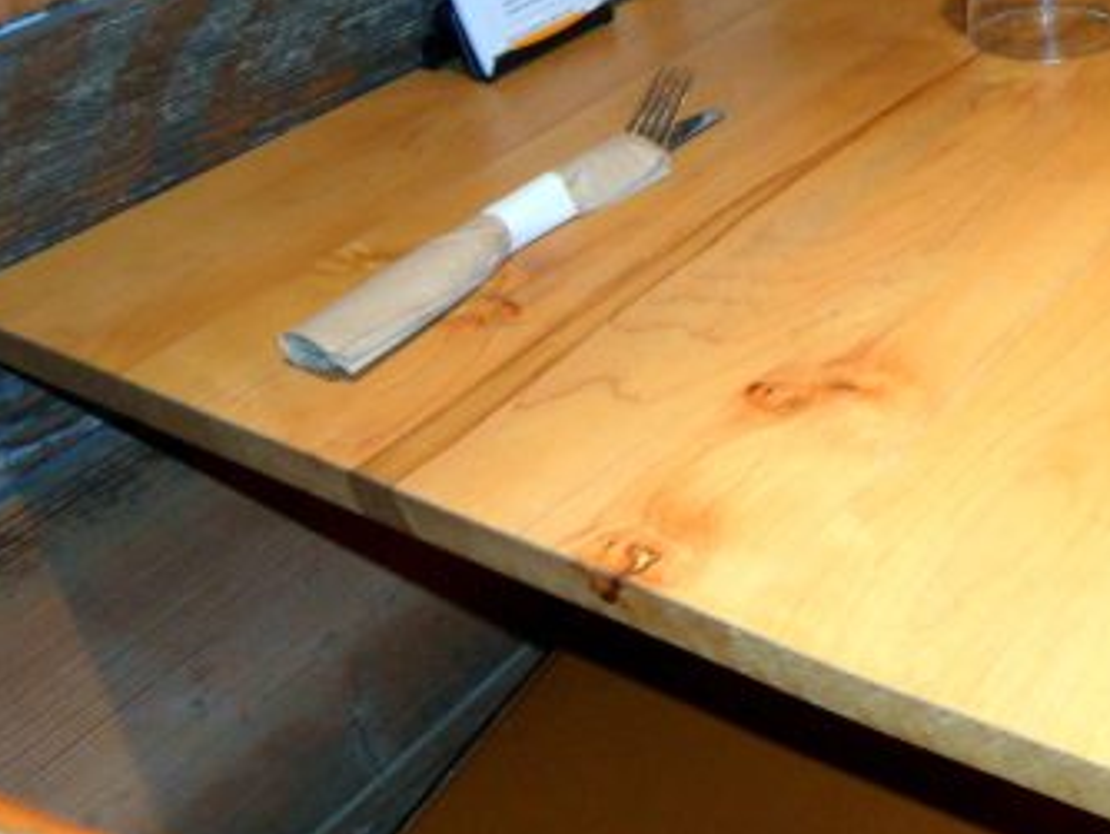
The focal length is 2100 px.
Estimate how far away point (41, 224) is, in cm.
95.0
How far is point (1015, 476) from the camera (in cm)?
76.0
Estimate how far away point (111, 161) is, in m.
0.971
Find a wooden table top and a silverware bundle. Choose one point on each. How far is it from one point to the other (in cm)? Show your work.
Wooden table top: at (992, 320), depth ≈ 83.9 cm
Silverware bundle: at (496, 237), depth ≈ 90.2 cm
Offset across the image ≈ 21.2 cm
Depth offset = 90.2 − 83.9 = 6.3 cm
Straight-line distance = √(offset across the image² + depth offset²) = √(21.2² + 6.3²) = 22.1 cm
